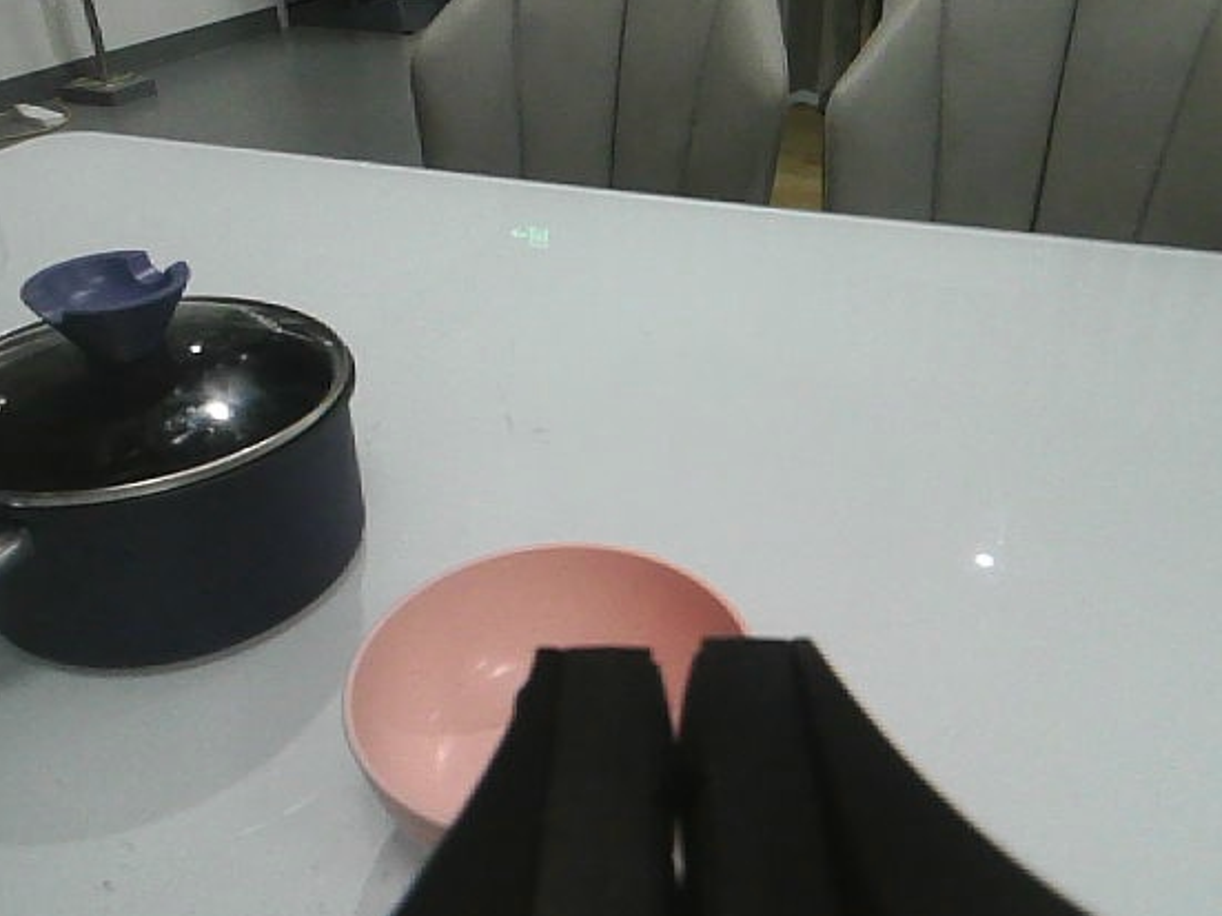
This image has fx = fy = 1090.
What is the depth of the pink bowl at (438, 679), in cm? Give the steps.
Actual span: about 13.6 cm
Opposite edges: (352, 751), (693, 579)
Span in pixels = sqrt((693 - 352)^2 + (751 - 579)^2) = 382 px
Distance from the camera = focal length * actual span / span in pixels = 1090 * 13.6 / 382 = 38.8 cm
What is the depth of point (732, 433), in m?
0.597
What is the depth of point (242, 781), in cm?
39.0
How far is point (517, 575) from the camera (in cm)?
40.8
